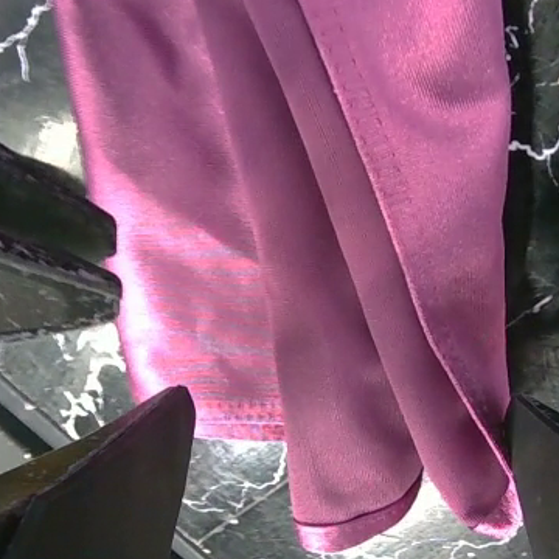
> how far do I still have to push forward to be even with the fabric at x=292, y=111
1.3 in.
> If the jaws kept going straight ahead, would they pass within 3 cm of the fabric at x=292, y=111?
No.
